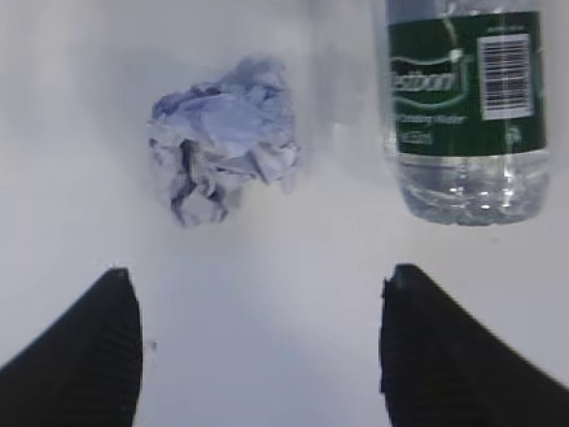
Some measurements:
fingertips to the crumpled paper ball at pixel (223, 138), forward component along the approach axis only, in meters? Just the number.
0.119
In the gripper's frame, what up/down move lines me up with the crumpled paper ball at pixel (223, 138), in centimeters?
down: 2.0
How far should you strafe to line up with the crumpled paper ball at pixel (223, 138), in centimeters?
left: 1.0
